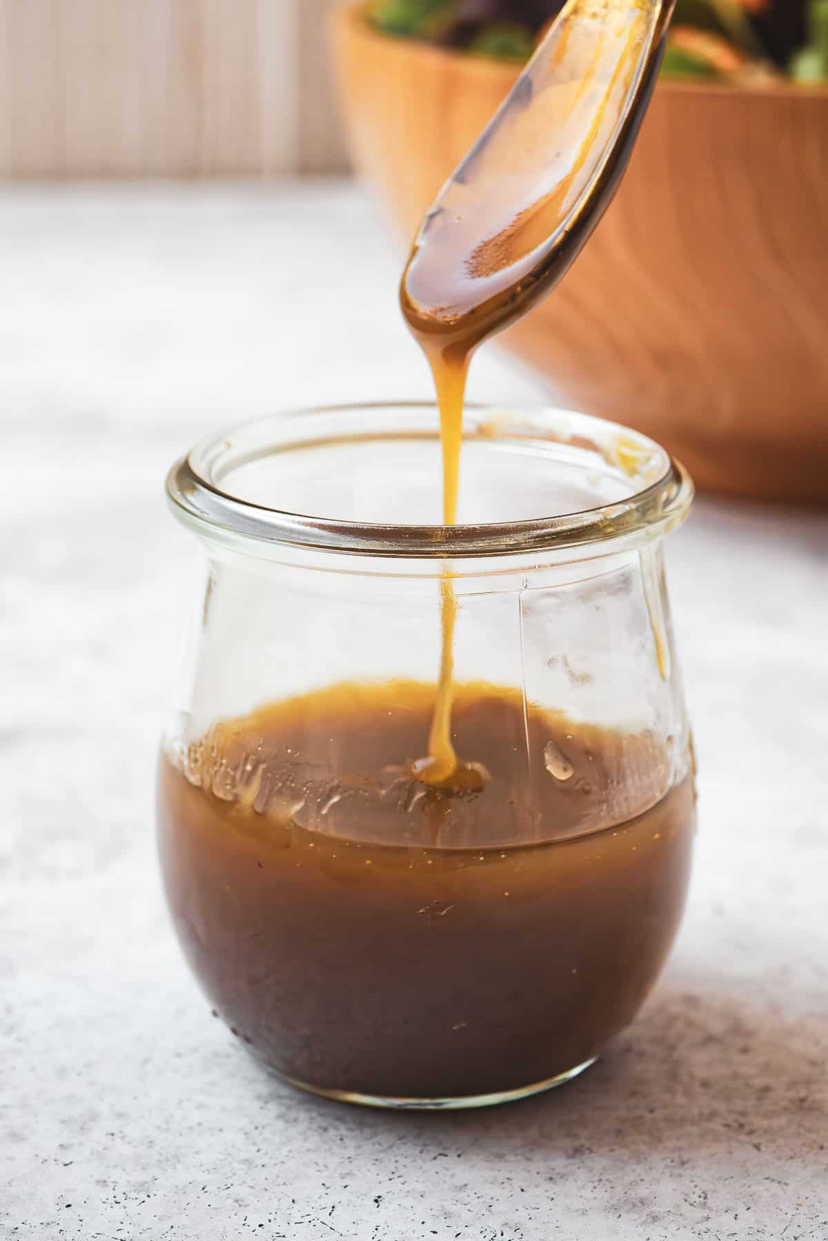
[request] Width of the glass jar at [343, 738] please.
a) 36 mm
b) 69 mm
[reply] b
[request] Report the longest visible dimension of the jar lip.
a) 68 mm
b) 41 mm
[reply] a
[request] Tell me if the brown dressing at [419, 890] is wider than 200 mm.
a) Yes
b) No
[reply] b
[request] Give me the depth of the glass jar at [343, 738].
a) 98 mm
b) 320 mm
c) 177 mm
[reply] b
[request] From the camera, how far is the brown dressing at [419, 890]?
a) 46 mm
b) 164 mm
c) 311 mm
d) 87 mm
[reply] c
